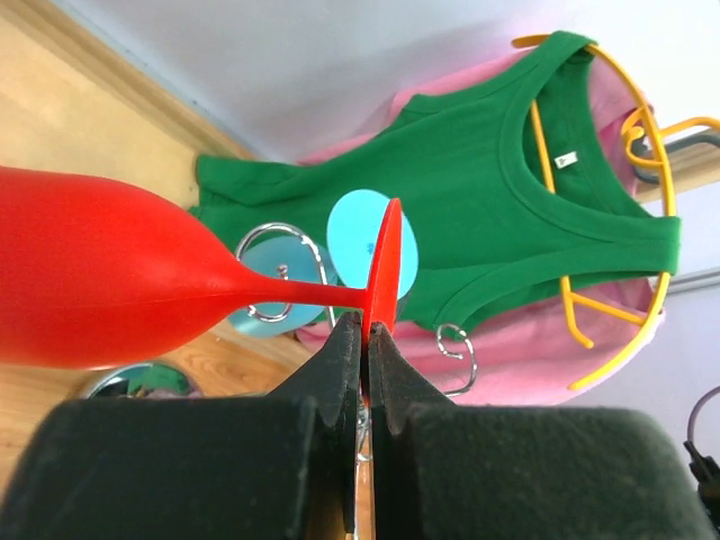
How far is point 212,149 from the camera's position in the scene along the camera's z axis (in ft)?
1.932

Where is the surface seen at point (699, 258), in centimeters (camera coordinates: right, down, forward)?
(63.8, -3.0, 83.3)

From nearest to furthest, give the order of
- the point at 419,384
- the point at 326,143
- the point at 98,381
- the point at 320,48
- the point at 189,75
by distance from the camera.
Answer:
the point at 419,384 → the point at 98,381 → the point at 320,48 → the point at 189,75 → the point at 326,143

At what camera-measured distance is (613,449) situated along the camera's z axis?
0.032 meters

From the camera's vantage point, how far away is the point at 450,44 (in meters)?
0.529

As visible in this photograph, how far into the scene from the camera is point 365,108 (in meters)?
0.620

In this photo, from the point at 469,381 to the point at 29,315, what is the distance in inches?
13.21

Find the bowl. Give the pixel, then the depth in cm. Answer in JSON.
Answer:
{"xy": [144, 383], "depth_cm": 45.1}

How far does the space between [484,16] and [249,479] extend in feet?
1.893

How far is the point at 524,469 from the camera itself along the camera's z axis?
0.031 m

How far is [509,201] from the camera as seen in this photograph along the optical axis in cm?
40.6

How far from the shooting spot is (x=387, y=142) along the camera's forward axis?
1.726 ft

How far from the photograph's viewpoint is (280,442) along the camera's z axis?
0.106 feet

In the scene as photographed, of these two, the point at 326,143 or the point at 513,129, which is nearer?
the point at 513,129

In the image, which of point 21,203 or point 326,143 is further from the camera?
point 326,143

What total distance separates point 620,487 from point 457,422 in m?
0.012

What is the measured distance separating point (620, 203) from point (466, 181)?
0.142 meters

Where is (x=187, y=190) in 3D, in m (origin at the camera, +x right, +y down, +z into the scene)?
(-0.233, -0.108, 0.569)
